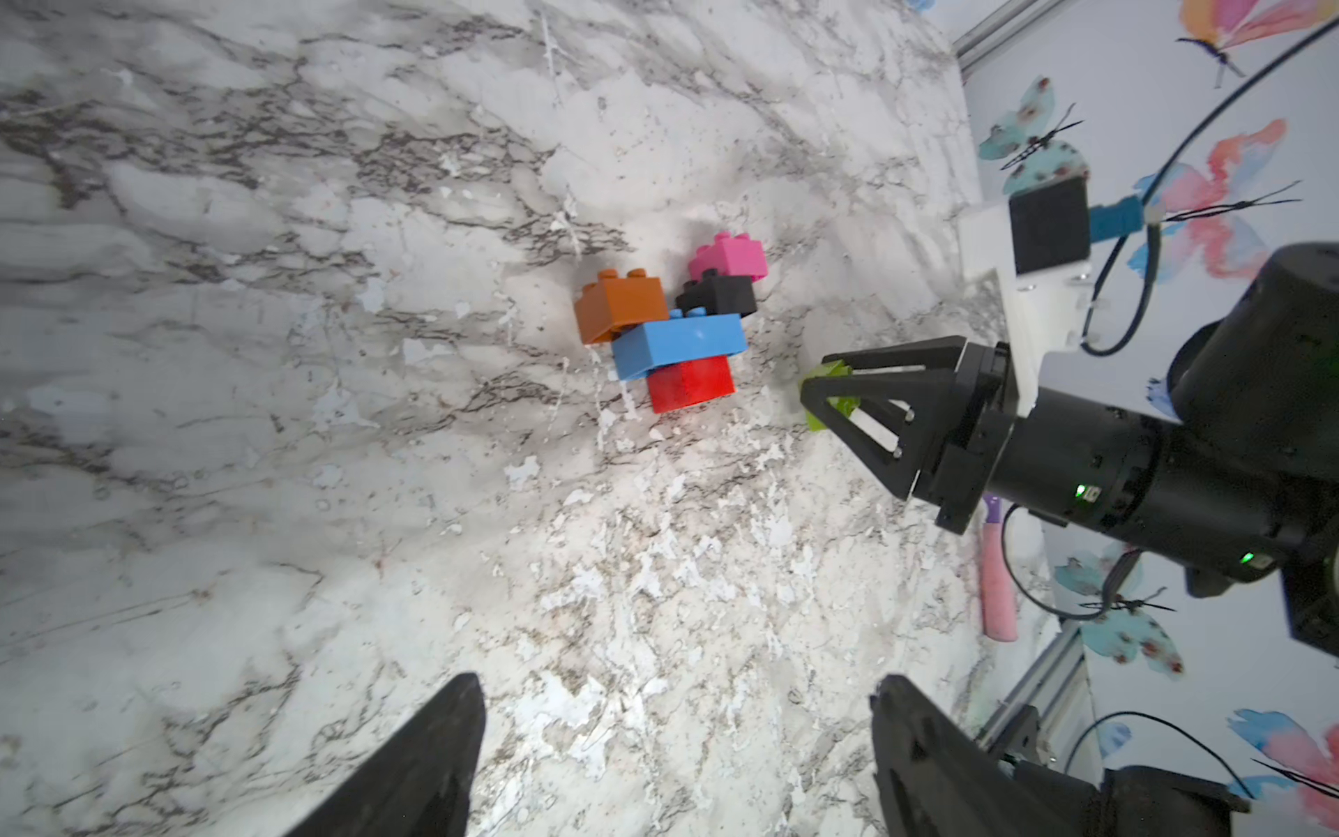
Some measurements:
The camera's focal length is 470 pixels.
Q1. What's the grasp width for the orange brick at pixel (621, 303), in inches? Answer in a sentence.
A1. In reality, the orange brick at pixel (621, 303) is 1.1 in wide.

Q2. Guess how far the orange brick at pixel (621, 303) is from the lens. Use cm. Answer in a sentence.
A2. From where the picture was taken, the orange brick at pixel (621, 303) is about 20.7 cm away.

